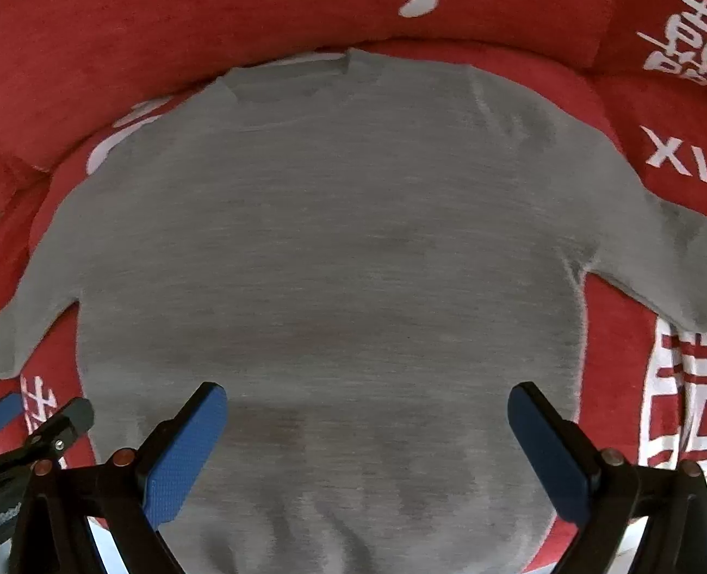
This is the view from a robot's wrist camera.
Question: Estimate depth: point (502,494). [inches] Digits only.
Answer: 6.4

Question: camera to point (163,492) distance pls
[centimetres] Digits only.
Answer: 6.3

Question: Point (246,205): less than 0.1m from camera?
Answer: No

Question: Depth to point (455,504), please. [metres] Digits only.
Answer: 0.165

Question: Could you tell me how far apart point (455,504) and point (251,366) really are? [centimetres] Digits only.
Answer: 15.1

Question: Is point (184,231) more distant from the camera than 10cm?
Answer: Yes

